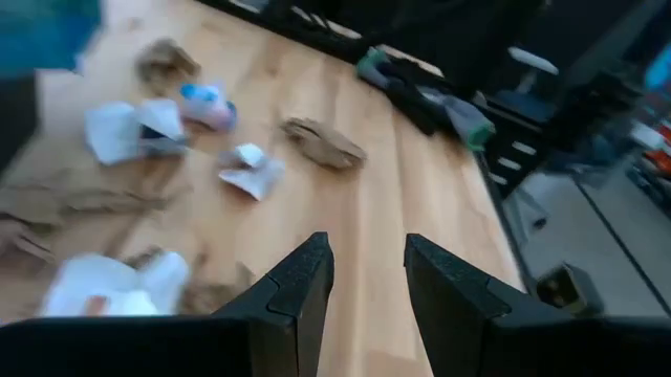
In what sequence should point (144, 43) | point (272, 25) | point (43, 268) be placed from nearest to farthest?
point (43, 268) < point (144, 43) < point (272, 25)

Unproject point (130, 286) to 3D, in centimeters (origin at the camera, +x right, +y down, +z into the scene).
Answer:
(-11.0, 5.0, 17.8)

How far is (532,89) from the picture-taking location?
175.8 centimetres

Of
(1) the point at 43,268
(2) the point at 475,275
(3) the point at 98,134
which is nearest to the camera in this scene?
(2) the point at 475,275

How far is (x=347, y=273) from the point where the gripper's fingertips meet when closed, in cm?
18.2

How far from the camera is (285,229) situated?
29.3 cm

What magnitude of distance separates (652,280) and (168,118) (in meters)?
2.804

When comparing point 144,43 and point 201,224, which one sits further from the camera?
point 144,43

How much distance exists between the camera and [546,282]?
33.1cm

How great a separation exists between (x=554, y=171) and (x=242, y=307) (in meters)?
1.674

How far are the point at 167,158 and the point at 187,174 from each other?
0.94 inches

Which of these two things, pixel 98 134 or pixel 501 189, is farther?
pixel 501 189

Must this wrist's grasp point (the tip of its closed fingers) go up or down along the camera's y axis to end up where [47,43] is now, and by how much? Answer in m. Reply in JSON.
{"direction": "up", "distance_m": 0.081}

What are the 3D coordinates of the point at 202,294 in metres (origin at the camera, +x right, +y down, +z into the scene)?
(-0.084, 0.064, 0.210)

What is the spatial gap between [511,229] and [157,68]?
0.463 metres

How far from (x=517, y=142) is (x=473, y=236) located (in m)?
0.404

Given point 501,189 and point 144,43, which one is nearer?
point 144,43

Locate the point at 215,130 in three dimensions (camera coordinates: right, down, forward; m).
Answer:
(-0.127, -0.063, 0.349)

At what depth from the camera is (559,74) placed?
1725 mm

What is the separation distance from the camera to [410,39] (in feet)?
1.972

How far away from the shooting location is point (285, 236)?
288 millimetres

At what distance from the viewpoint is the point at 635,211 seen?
2758 millimetres

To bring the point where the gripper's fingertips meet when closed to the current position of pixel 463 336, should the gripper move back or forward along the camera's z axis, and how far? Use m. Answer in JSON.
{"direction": "back", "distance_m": 0.042}

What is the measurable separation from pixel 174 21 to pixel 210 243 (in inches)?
15.24

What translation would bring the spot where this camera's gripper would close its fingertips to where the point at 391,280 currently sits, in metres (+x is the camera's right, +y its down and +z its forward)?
(0.036, 0.059, 0.187)

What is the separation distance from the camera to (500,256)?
37.9cm

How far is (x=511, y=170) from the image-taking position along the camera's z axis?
736 mm
